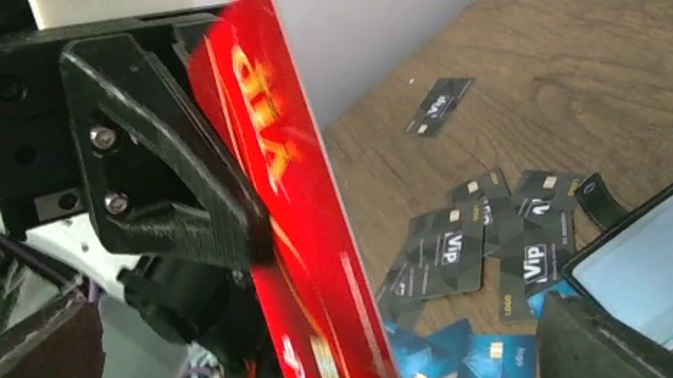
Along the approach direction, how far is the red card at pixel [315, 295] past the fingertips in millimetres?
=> 15
